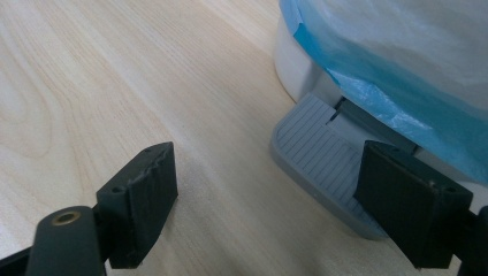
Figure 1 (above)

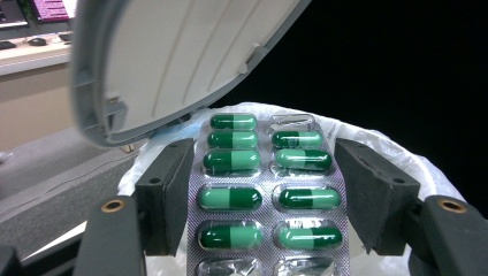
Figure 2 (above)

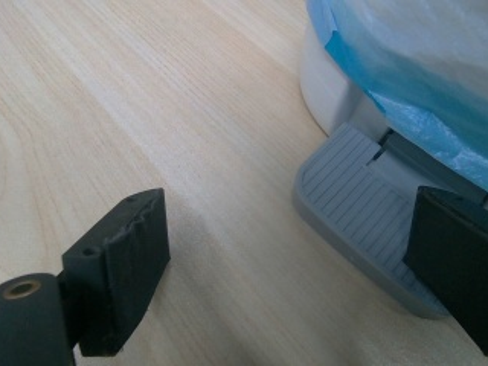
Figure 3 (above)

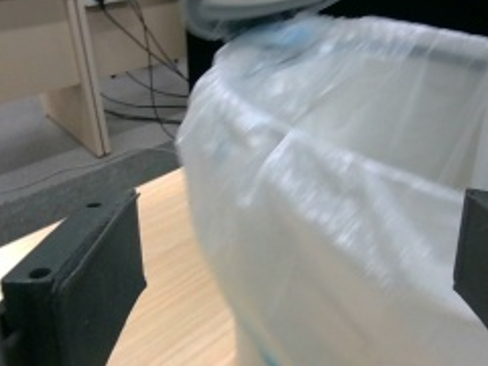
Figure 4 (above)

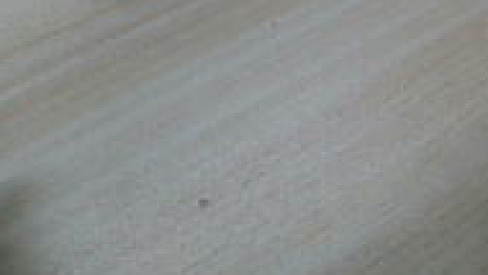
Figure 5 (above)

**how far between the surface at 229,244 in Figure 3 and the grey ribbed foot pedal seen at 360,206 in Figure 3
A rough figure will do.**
The Euclidean distance from the surface at 229,244 in Figure 3 to the grey ribbed foot pedal seen at 360,206 in Figure 3 measures 4 cm.

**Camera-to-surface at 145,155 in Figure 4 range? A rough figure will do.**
The distance between the camera and the surface at 145,155 in Figure 4 comes out to 178 cm.

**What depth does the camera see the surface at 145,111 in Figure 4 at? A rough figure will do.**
The surface at 145,111 in Figure 4 has a depth from the camera of 204 cm.

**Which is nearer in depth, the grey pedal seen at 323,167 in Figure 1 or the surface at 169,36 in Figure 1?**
Checking the grey pedal seen at 323,167 in Figure 1 against the surface at 169,36 in Figure 1, the one with less depth is the grey pedal seen at 323,167 in Figure 1.

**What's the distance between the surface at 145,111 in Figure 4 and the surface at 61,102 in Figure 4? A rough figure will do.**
The straight-line distance between the surface at 145,111 in Figure 4 and the surface at 61,102 in Figure 4 is 37 cm.

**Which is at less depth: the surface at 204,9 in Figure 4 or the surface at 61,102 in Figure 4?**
The nearer to the camera, of the surface at 204,9 in Figure 4 and the surface at 61,102 in Figure 4, is the surface at 204,9 in Figure 4.

